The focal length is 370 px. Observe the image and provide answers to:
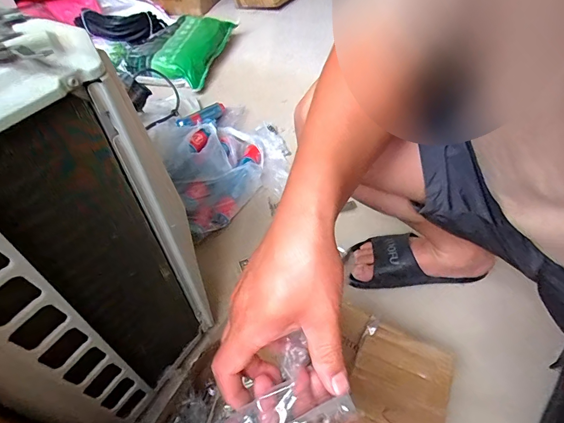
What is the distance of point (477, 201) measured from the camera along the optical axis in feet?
1.56

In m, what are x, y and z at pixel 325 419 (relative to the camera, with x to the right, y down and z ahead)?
(0.036, 0.171, 0.303)

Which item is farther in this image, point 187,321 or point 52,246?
point 187,321

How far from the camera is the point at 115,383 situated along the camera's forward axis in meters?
0.51

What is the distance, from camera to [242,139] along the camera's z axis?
3.314ft

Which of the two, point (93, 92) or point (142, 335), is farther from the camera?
point (142, 335)

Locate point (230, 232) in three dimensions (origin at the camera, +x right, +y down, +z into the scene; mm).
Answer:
(-123, 49, 864)

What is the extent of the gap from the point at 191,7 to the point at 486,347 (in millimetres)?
1882

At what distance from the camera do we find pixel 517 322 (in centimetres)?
70.0

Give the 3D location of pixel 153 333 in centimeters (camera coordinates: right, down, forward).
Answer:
(-20.1, 18.9, 56.4)

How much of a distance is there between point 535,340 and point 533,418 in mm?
132

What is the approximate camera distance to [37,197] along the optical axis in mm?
341

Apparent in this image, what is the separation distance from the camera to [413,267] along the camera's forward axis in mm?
711

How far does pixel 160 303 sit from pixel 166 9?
68.14 inches

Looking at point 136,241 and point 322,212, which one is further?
point 136,241

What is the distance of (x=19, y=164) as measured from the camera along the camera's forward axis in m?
0.31

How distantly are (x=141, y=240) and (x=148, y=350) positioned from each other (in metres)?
0.22

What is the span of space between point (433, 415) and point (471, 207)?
0.28m

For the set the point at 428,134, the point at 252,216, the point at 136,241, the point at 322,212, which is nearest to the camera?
the point at 322,212

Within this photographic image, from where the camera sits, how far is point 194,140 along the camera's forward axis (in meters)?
0.90

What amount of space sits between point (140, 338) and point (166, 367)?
0.10 meters

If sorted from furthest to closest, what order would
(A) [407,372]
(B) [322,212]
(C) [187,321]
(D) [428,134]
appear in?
1. (C) [187,321]
2. (A) [407,372]
3. (D) [428,134]
4. (B) [322,212]

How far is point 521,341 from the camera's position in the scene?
2.254 ft
